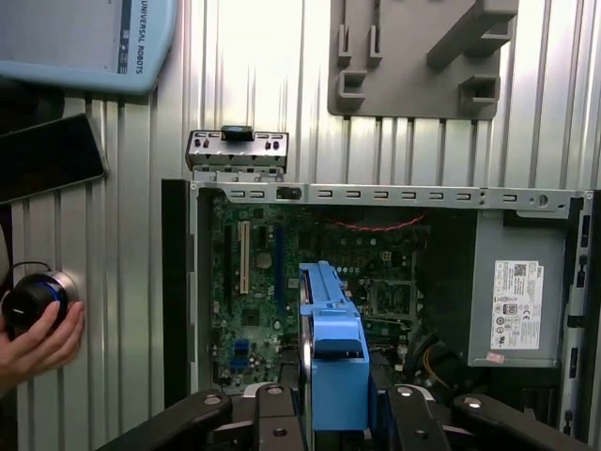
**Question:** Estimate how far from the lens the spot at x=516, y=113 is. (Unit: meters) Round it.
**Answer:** ~0.46 meters

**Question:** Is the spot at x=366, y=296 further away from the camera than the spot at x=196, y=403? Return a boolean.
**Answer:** True

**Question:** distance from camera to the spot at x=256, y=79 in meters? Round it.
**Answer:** ~0.45 meters

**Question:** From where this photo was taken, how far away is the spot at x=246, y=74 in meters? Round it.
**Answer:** ~0.45 meters

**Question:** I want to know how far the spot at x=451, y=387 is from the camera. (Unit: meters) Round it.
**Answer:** ~0.47 meters

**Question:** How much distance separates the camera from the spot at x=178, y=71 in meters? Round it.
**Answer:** ~0.45 meters

